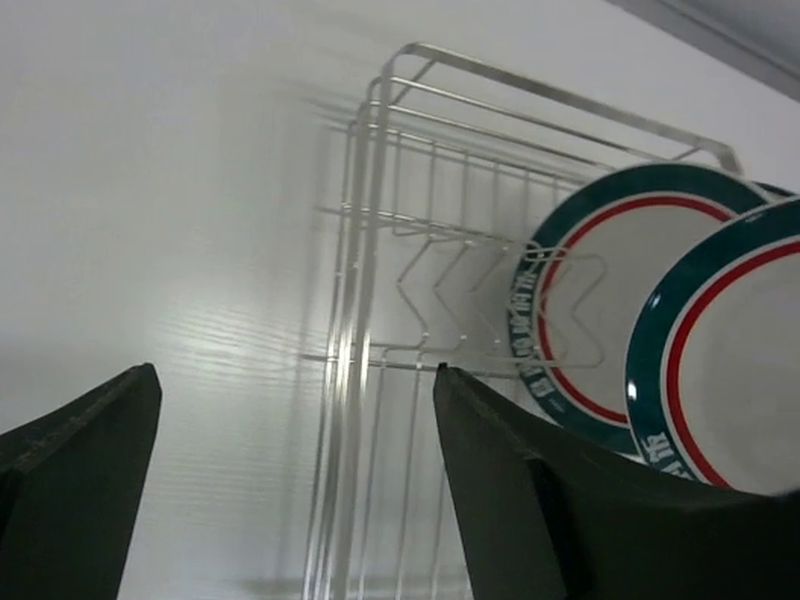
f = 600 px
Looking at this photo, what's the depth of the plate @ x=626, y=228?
About 41.3 centimeters.
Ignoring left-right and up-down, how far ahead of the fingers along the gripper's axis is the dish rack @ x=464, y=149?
About 32.7 centimeters.
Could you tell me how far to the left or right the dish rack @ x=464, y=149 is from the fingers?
Right: 12.7 centimeters.
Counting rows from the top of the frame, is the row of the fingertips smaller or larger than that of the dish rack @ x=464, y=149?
Larger.
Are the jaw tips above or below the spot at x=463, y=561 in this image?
Above.
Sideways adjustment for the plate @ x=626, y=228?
Right: 22.2 centimeters.
